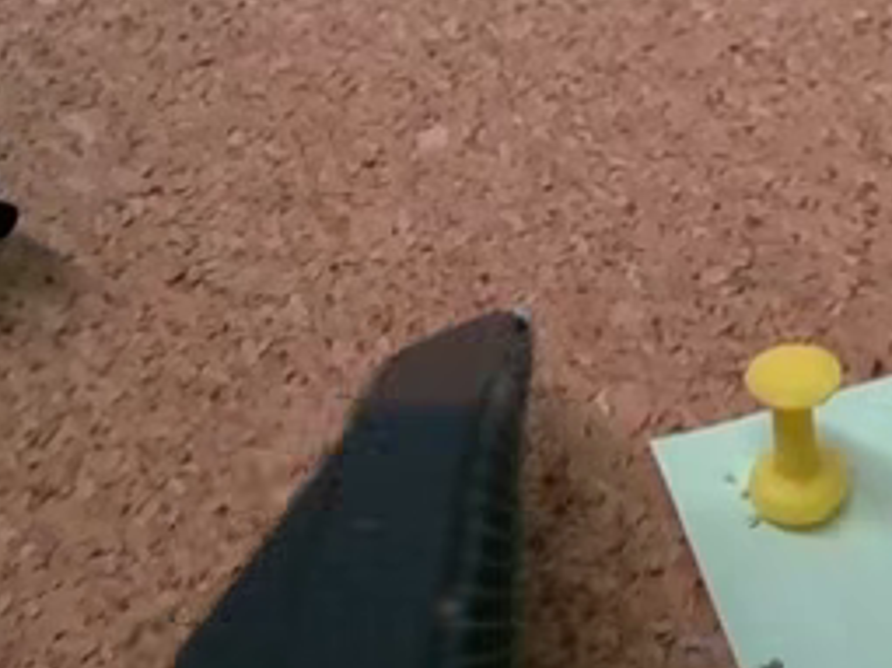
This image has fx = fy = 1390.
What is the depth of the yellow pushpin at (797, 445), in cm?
10.5
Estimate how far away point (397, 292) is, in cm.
11.9
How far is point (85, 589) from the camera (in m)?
0.099
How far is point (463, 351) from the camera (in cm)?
9.4
